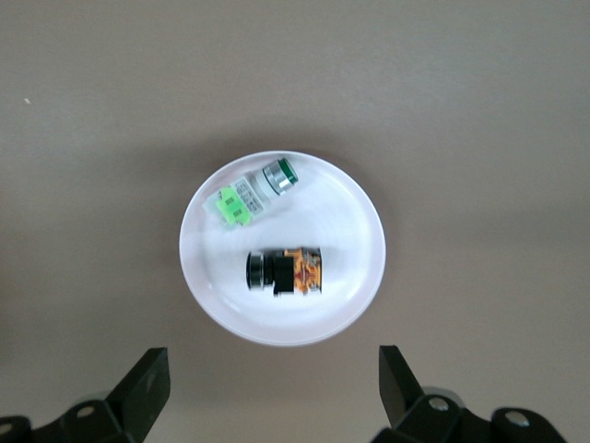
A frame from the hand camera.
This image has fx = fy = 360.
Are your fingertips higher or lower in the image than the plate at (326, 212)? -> In the image, the fingertips appear lower than the plate at (326, 212).
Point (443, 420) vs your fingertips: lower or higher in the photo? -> In the photo, point (443, 420) appears lower than the fingertips.
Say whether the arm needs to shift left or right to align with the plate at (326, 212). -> Right, I think.
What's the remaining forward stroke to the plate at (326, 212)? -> The plate at (326, 212): 16.5 centimetres.
